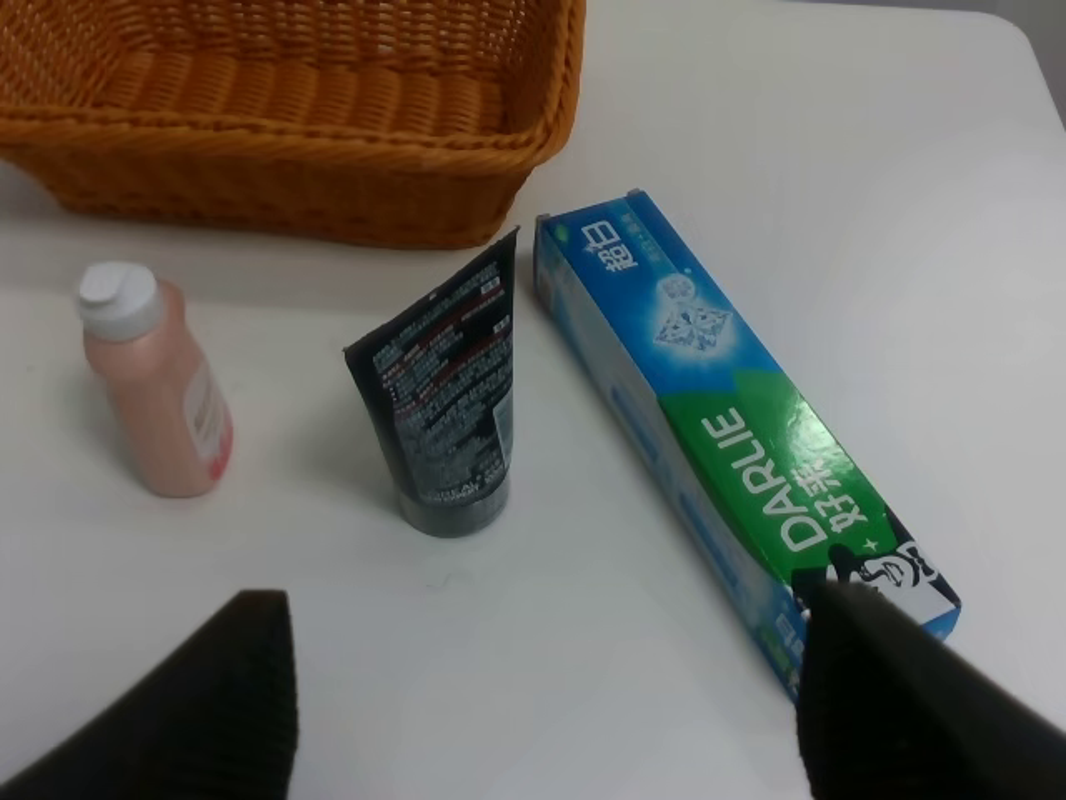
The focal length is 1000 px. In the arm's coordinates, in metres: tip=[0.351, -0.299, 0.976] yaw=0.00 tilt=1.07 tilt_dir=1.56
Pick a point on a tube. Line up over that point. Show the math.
Tube: pixel (447, 400)
Going straight down, the gripper lands: below the picture
Offset right in the picture ~ -0.031 m
Offset up in the picture ~ 0.173 m
Picture right, in the arm's axes = (cos(yaw), sin(yaw)) = (cos(0.00), sin(0.00)) = (1.000, 0.000)
Picture up, in the arm's axes = (-sin(yaw), cos(yaw)) = (0.000, 1.000)
Move = offset right * picture right + offset up * picture up = -0.031 * (1.000, 0.000) + 0.173 * (0.000, 1.000) = (-0.031, 0.173) m
Target = tip + move = (0.351, -0.299) + (-0.031, 0.173) = (0.320, -0.126) m
Length of the move = sqrt((-0.031)**2 + 0.173**2) = 0.176 m
Lined up before moving (within 0.02 m)? 0.176 >= 0.02, so no
